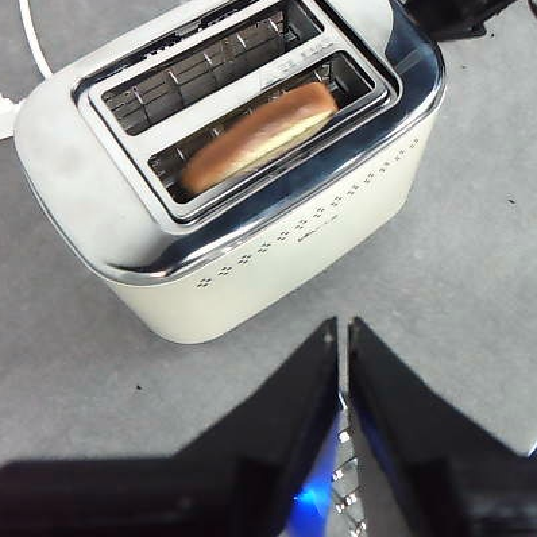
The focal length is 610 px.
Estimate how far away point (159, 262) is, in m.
0.319
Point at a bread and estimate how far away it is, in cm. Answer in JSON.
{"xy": [289, 119], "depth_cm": 34.0}
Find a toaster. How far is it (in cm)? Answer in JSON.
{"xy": [109, 131], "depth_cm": 34.5}
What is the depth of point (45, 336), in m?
0.474
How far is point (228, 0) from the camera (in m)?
0.390
